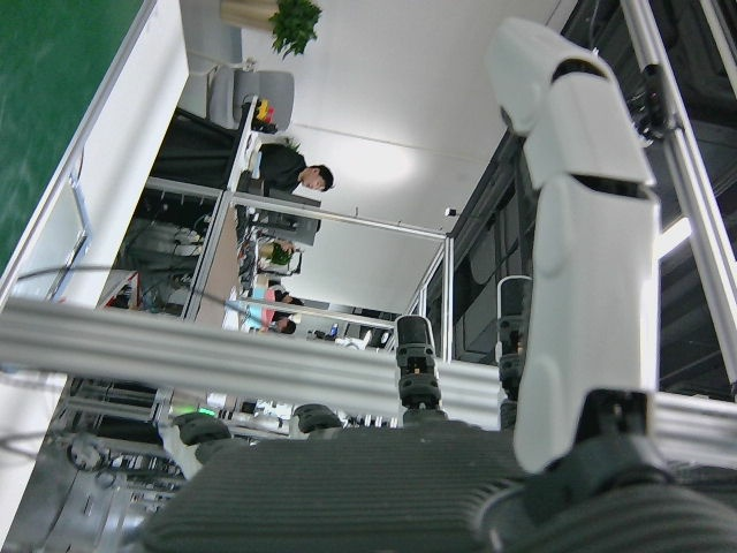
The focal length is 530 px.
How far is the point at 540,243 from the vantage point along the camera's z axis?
0.355 ft

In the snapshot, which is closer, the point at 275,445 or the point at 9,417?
the point at 275,445

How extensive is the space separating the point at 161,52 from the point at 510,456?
5.170ft

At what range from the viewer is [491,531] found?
0.088 metres

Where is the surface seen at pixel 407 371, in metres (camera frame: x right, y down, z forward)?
(0.017, 0.042, 0.248)

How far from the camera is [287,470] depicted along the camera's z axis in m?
0.100

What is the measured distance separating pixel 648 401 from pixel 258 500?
0.069m

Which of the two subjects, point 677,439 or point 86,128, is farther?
point 677,439

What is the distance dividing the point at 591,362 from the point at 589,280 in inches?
0.59

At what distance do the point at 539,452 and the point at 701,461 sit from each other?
1.844 ft

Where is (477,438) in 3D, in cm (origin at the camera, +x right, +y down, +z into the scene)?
(2.3, 3.4, 11.4)

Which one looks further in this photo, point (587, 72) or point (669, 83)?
point (669, 83)

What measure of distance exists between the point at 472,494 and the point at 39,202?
1.318 feet

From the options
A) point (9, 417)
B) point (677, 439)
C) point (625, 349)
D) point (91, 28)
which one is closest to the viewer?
point (625, 349)

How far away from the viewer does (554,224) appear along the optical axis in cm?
10.5

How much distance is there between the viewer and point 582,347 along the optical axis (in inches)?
3.71

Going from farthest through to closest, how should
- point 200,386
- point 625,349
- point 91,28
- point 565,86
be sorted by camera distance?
1. point 200,386
2. point 91,28
3. point 565,86
4. point 625,349

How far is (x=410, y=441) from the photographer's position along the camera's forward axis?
0.112m

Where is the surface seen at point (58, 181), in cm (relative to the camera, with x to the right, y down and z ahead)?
(-24.2, -7.7, 41.3)

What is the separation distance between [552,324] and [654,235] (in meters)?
0.026

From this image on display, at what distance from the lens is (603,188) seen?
106 mm

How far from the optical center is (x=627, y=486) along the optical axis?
82 mm

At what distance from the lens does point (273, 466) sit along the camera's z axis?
0.334ft
